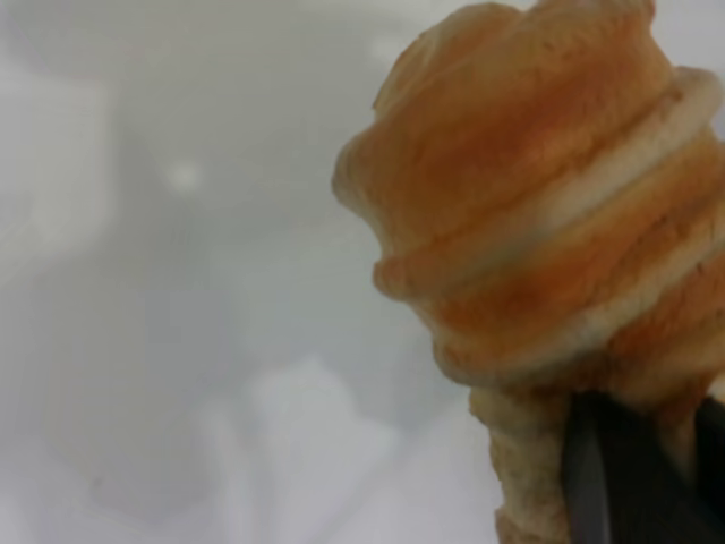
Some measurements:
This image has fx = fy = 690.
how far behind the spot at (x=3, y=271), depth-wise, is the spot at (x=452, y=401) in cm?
Estimated 4.9cm.

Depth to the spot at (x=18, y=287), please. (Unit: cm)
Approximately 23.2cm.

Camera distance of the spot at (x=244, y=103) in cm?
The depth is 23.7cm.

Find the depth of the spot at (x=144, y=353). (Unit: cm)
24.6cm.

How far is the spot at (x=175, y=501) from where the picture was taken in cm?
Maybe 25.9cm.

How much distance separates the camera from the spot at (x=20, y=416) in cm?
24.0cm.

